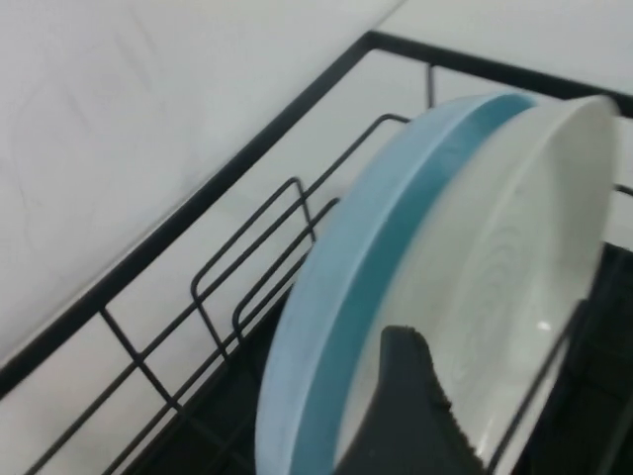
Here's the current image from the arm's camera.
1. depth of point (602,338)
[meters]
That's 0.309 m.
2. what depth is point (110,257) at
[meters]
Somewhere near 0.460 m.
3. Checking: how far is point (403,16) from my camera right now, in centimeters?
I'd estimate 59.2 cm.
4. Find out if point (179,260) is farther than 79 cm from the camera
nope
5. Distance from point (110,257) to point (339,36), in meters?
Somewhere around 0.297 m.
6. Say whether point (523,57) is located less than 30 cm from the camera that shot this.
nope
